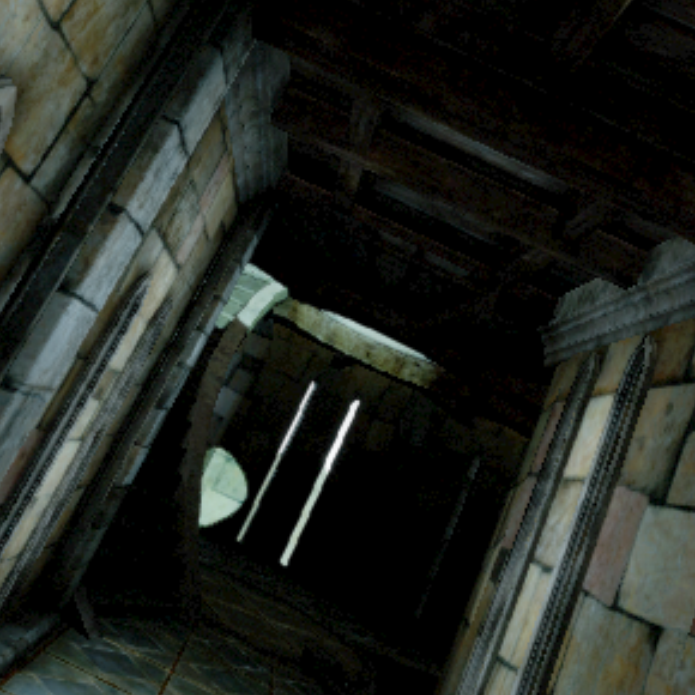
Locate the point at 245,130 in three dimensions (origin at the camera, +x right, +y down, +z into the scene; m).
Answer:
(-0.74, -1.61, 5.44)

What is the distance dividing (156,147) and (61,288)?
75cm

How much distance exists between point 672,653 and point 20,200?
3365mm

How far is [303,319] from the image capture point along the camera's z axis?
41.4 feet

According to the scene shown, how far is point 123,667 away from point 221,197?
12.7 ft

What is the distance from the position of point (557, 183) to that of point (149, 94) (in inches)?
114

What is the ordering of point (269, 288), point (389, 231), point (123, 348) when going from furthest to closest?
point (269, 288) > point (389, 231) > point (123, 348)

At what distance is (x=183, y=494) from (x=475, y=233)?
507 centimetres

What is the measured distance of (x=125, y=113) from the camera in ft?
10.8

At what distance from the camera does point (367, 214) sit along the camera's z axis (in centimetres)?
721

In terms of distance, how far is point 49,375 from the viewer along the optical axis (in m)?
3.52

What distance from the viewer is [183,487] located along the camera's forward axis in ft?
31.8

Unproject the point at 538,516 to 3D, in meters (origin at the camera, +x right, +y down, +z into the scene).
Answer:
(1.40, 1.17, 5.86)

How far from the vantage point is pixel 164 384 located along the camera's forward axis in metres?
6.86

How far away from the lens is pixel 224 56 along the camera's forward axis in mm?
3587

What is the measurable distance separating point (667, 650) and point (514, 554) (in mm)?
2375

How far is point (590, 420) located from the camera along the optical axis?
18.8 ft

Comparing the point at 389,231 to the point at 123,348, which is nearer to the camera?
the point at 123,348

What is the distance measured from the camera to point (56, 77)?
102 inches

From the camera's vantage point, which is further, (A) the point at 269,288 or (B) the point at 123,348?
(A) the point at 269,288

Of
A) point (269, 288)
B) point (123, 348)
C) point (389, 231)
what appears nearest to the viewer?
point (123, 348)

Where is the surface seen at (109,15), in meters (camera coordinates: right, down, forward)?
(-0.89, -1.25, 2.71)

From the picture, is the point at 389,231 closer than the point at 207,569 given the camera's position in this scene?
Yes
